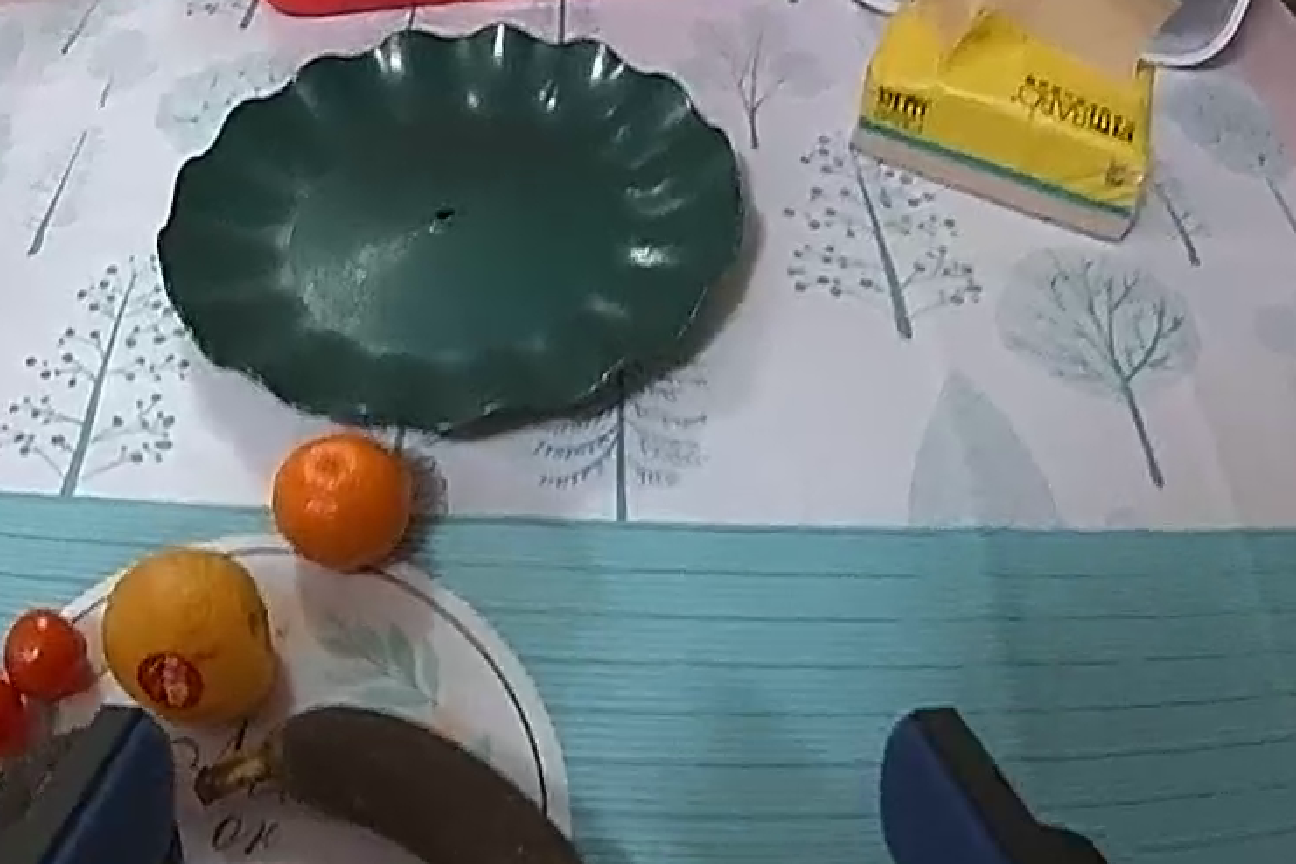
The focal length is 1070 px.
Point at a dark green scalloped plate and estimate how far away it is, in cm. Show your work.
Location: (495, 224)
Endpoints: (158, 245), (744, 214)
Span in the image = sqrt((744 - 158)^2 + (245 - 214)^2) = 587 px
Real span: about 24.3 cm
Depth = focal length * real span / span in the image = 1070 * 24.3 / 587 = 44.3 cm
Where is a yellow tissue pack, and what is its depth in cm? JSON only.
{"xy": [1010, 81], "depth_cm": 42.0}
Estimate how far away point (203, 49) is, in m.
0.563
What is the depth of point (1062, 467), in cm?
36.7
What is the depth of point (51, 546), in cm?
36.9
